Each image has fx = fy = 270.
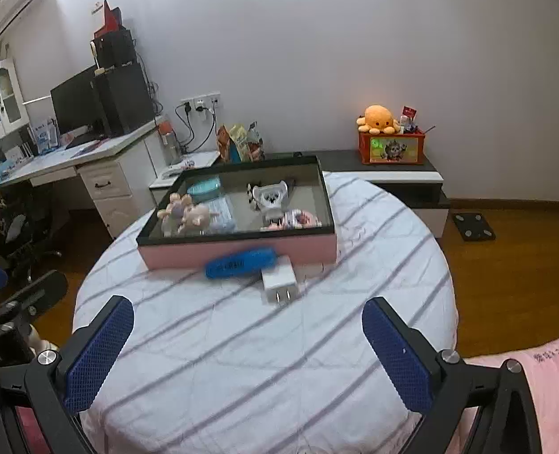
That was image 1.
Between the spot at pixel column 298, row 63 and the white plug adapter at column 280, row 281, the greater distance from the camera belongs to the spot at pixel column 298, row 63.
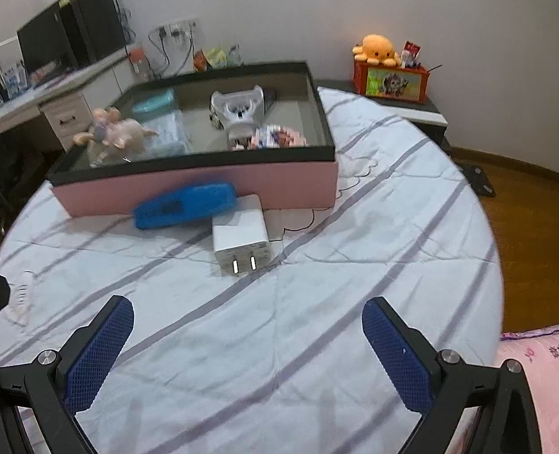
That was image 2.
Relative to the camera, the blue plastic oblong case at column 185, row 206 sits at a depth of 20 cm.
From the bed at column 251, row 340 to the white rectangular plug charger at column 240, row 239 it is 7 cm.
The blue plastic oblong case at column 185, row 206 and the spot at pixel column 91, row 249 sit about 10 cm from each other.
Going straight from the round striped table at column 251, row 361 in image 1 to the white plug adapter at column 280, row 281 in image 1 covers 10 cm.
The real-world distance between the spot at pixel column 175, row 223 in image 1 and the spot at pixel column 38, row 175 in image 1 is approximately 150 cm.
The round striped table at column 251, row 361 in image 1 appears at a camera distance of 25 cm.
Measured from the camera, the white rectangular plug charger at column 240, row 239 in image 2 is 19 cm away.
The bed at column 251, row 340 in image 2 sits 16 cm from the camera.
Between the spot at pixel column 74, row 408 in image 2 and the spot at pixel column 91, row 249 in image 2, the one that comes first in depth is the spot at pixel column 74, row 408 in image 2.
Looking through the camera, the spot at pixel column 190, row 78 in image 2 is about 35 cm away.
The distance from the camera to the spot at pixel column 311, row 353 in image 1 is 26 cm.
